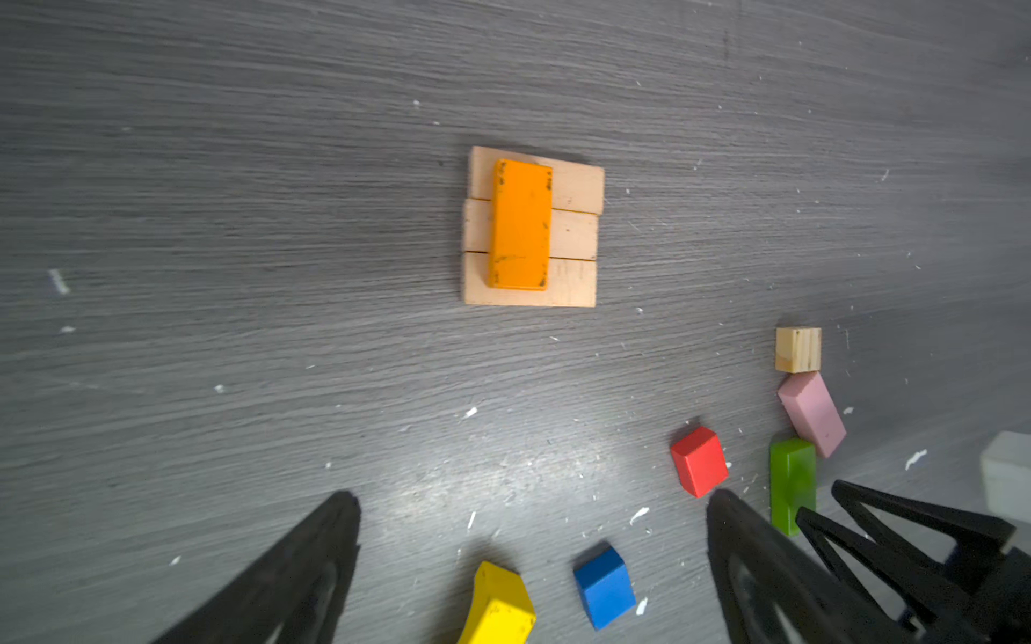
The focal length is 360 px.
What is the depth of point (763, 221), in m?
0.27
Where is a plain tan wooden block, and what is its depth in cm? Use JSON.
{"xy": [800, 341], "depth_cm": 26.1}
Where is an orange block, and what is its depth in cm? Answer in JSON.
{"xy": [521, 240], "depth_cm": 17.7}
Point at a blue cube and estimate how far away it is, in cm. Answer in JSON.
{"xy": [603, 578], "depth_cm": 21.4}
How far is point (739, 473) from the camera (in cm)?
26.5
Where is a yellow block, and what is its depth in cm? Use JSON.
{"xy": [502, 615], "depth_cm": 17.9}
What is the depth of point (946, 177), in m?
0.34
